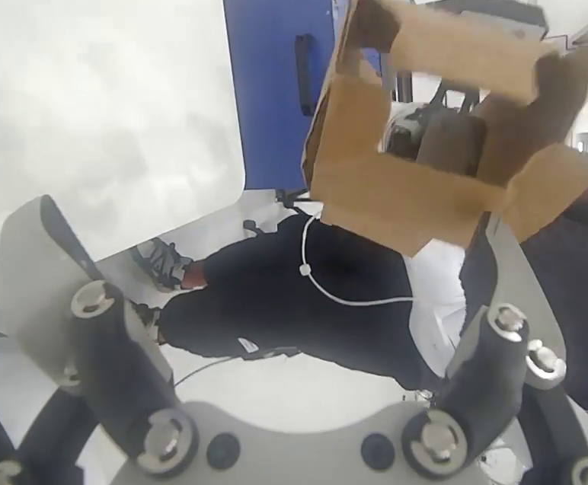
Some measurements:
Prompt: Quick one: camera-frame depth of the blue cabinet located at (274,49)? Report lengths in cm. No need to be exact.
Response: 62

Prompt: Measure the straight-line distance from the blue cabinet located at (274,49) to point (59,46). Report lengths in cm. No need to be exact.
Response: 39

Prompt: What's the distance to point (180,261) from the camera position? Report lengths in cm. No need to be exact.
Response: 139

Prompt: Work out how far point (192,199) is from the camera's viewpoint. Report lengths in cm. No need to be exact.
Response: 51

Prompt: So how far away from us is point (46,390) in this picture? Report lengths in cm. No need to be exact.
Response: 70

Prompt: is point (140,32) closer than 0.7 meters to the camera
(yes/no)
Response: yes

